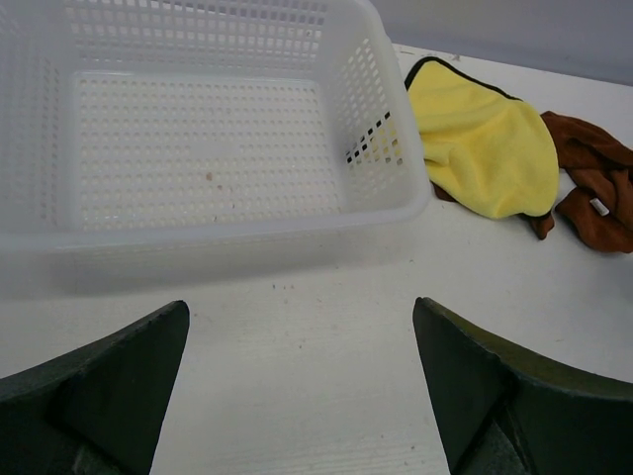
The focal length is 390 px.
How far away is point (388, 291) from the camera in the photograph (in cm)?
41.5

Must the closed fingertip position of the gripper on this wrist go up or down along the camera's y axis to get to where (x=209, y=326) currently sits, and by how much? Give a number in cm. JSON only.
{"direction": "down", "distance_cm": 5.4}

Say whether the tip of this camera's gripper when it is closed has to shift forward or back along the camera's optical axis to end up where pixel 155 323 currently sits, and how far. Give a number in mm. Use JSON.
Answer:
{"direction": "back", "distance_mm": 31}

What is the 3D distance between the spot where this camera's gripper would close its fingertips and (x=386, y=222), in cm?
18.7

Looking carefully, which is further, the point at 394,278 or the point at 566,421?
the point at 394,278

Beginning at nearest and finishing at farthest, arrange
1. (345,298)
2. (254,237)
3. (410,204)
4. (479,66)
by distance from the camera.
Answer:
1. (254,237)
2. (410,204)
3. (345,298)
4. (479,66)

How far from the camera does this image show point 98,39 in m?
0.377

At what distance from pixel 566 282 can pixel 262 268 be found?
0.389 metres

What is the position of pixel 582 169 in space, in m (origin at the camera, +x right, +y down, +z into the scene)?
(0.367, -0.101, 0.540)

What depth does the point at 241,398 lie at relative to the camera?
0.340 m

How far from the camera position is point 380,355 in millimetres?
389

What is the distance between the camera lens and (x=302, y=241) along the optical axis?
0.406 m

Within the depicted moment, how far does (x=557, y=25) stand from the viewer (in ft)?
1.890

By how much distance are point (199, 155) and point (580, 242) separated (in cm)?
50.4

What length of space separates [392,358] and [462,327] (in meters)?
0.300

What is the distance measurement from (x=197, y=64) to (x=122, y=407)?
1.361 ft

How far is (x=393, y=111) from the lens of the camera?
373 millimetres

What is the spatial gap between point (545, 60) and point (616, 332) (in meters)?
0.447

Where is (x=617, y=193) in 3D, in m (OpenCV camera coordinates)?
(0.400, -0.064, 0.517)

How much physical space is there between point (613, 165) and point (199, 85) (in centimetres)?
56.6

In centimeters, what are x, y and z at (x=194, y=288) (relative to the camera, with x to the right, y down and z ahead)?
(-12.0, 4.5, 36.0)

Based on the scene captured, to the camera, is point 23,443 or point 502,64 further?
point 502,64

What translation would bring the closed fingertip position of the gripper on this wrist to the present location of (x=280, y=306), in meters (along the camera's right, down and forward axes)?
(-0.033, 0.040, 0.229)

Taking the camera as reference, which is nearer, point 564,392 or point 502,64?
point 564,392

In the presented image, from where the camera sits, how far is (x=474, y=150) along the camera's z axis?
0.512 meters

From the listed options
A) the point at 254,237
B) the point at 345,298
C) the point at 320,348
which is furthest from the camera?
the point at 345,298

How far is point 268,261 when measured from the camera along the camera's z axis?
38.9 centimetres
